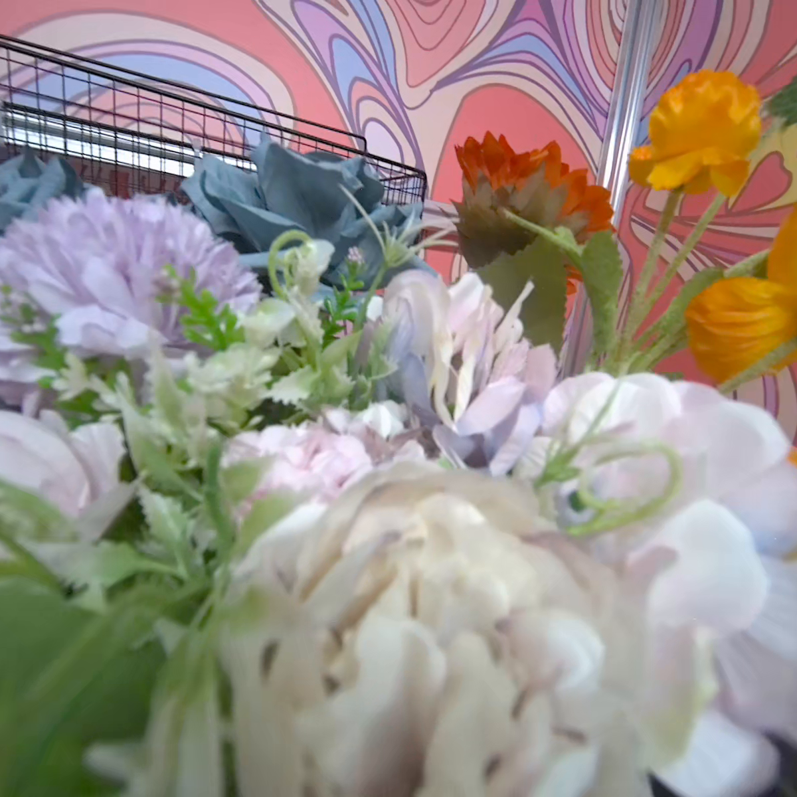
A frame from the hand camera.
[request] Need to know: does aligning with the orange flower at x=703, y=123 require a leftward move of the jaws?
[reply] No
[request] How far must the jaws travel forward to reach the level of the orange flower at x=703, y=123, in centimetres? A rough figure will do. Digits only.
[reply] 12
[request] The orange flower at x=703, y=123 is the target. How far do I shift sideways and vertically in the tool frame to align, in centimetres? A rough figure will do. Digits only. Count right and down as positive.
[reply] 11, -10
